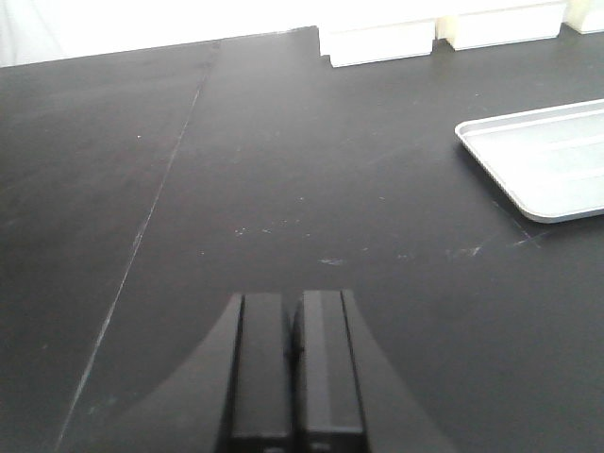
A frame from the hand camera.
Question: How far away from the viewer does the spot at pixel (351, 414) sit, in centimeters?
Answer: It's roughly 7.4 centimeters from the lens.

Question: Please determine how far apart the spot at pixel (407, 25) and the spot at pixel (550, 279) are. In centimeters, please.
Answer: They're about 39.4 centimeters apart.

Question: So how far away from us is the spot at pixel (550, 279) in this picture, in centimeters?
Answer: Around 27.9 centimeters.

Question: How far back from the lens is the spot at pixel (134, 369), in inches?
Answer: Estimated at 10.5 inches.

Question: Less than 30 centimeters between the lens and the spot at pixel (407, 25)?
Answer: No

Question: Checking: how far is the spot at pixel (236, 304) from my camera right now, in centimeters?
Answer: The spot at pixel (236, 304) sits about 10.7 centimeters away.

